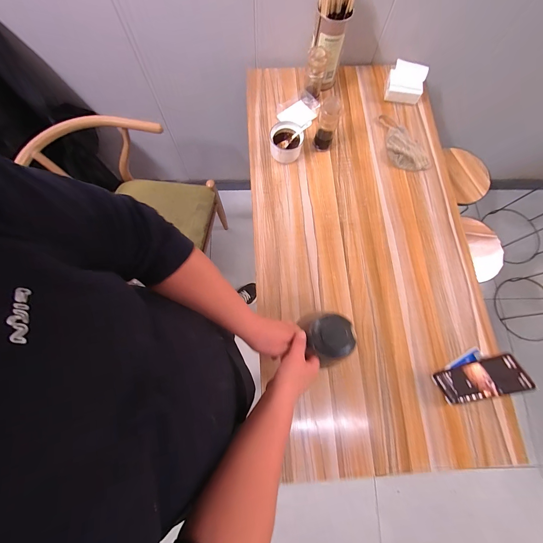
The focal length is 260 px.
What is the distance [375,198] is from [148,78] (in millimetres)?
1032

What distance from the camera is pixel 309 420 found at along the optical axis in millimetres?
584

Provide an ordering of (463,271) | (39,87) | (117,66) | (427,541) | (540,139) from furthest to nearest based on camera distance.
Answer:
(540,139), (427,541), (117,66), (39,87), (463,271)

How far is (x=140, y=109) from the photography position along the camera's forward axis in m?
1.211

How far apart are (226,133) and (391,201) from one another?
93.3 centimetres

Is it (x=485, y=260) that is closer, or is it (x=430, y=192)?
(x=430, y=192)

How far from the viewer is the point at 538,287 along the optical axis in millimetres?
1499

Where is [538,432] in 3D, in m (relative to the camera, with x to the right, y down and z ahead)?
(1.410, 0.855, 1.385)

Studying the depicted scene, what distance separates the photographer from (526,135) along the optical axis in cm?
131.1

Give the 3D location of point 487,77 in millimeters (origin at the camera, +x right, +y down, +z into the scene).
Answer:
(911, -821, 1134)

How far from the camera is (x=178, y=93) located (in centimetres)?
112.6

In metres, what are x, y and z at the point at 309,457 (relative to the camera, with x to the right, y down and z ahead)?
(0.083, 0.406, 0.564)

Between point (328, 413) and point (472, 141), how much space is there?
157.2 centimetres

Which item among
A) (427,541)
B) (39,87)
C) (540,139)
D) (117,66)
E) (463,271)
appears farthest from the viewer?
(540,139)

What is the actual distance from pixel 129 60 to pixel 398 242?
1.181 m

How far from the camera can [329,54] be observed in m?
0.730

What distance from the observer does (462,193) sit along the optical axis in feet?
3.705

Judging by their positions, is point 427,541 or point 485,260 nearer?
point 485,260

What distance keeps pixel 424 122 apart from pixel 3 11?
141.6 centimetres

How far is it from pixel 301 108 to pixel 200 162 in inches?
30.67

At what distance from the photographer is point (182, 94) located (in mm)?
1131

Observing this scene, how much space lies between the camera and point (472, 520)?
113.5 centimetres

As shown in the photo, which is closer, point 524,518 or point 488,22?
point 488,22
